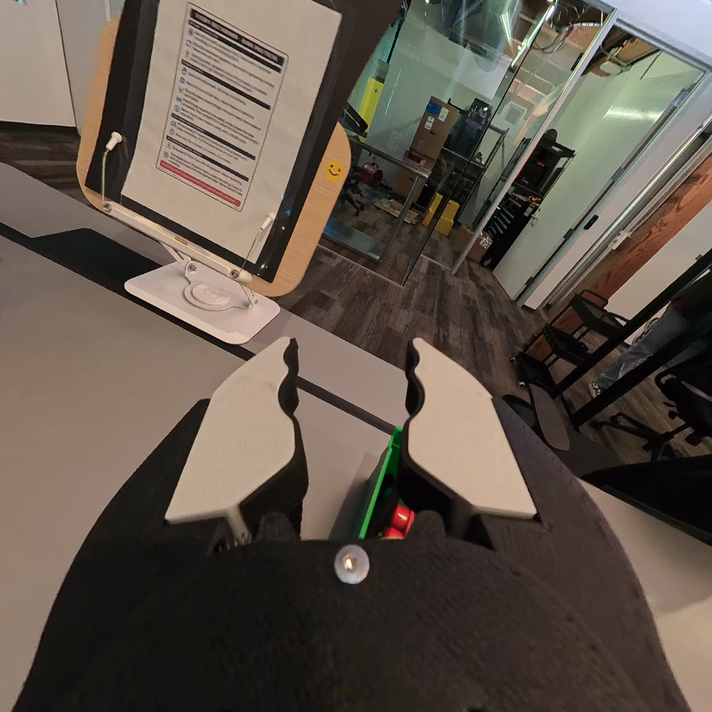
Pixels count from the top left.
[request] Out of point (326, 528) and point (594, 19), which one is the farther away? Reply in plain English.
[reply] Probably point (594, 19).
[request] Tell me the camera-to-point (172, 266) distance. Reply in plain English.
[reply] It's roughly 57.9 cm from the lens.
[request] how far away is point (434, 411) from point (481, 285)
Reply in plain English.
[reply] That's roughly 426.7 cm.
